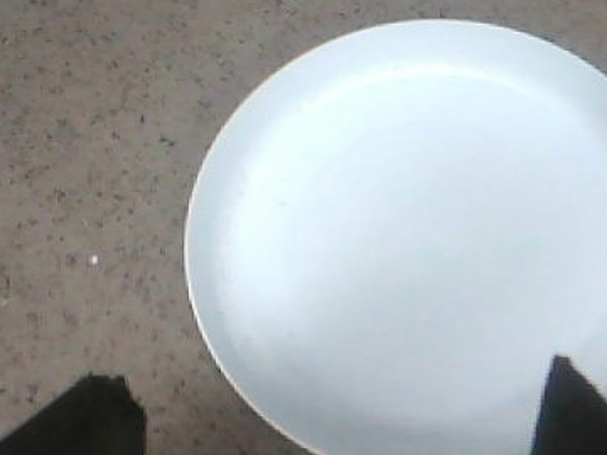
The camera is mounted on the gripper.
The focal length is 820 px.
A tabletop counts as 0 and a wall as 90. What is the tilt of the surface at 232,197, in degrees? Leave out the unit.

33

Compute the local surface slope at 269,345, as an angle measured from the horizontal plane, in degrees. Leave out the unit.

21

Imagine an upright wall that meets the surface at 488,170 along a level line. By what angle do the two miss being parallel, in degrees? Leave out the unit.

90

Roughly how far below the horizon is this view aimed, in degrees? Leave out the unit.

66

